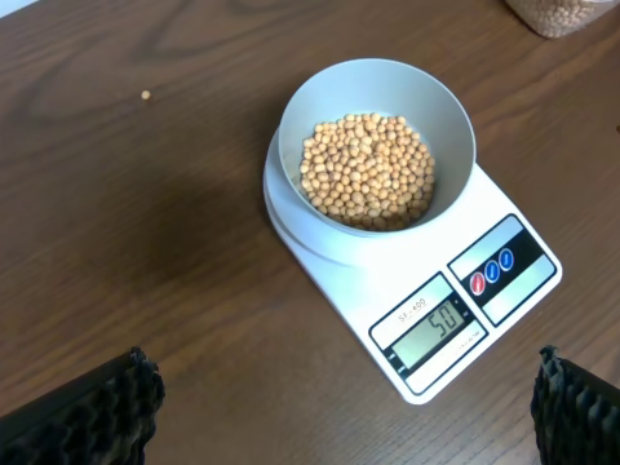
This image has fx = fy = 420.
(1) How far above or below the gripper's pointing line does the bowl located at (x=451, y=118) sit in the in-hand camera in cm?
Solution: Up by 2.0 centimeters
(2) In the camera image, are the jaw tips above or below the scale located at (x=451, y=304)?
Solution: Below
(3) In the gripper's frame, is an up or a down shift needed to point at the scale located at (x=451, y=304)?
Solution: Down
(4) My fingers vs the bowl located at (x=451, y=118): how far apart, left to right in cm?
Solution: Right by 6.6 centimeters
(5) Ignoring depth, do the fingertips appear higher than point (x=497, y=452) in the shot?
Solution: Yes
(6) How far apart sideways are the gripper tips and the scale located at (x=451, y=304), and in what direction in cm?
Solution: Right by 7.0 centimeters
